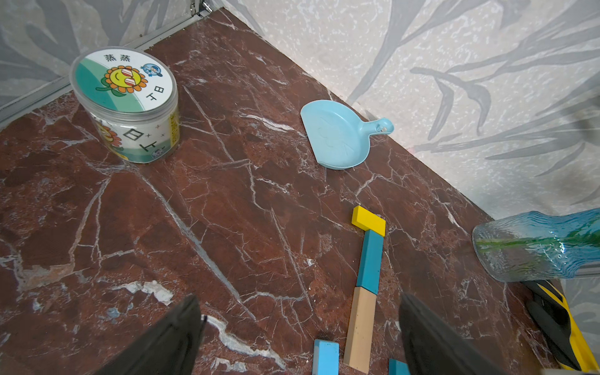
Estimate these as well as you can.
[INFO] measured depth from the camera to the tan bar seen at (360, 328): 0.282 m
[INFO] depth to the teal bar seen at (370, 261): 0.331 m
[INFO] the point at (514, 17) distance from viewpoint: 0.329 m
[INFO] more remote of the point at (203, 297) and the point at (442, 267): the point at (442, 267)
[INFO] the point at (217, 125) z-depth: 0.329 m
